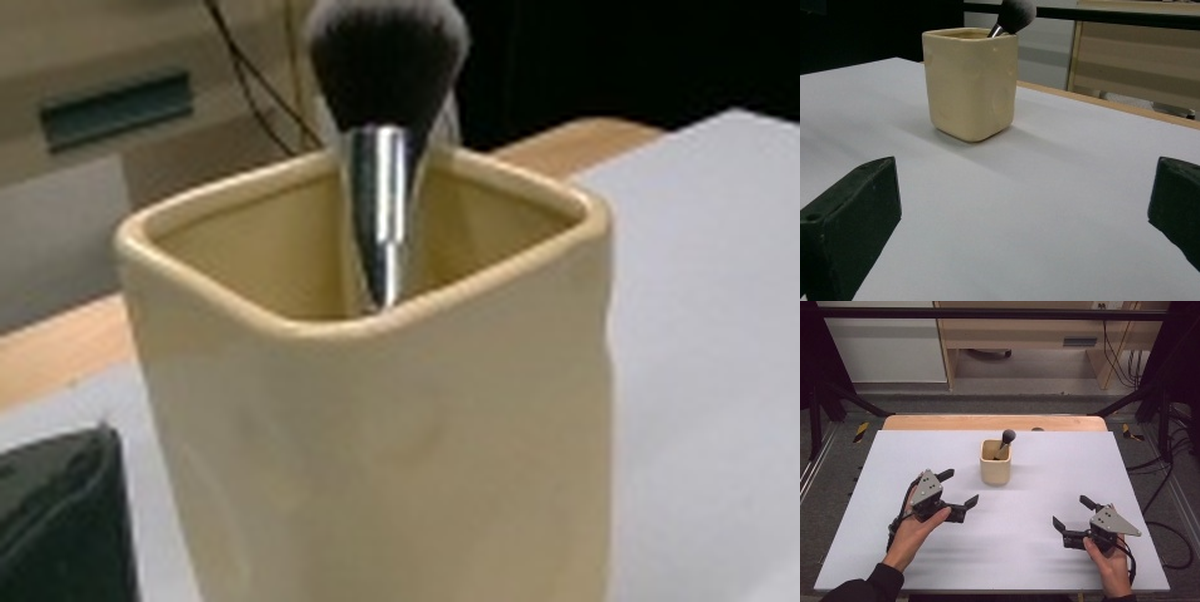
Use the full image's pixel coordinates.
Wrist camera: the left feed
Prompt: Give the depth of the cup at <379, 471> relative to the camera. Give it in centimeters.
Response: Approx. 19.7 cm

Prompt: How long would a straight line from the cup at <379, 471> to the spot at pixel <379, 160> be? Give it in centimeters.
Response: Approx. 7.9 cm

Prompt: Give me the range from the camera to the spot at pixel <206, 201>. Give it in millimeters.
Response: Approx. 246 mm

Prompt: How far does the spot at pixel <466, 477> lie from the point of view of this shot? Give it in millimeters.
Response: Approx. 209 mm

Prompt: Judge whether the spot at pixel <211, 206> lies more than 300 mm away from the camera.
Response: No

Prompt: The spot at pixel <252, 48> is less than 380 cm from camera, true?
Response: Yes

